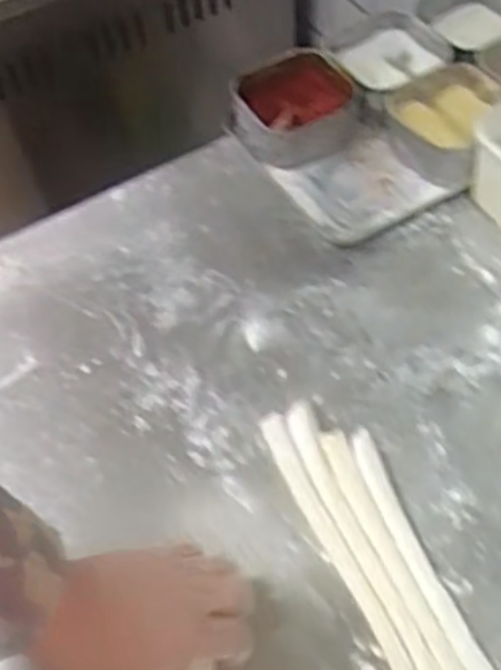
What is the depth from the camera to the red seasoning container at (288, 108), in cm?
75.5
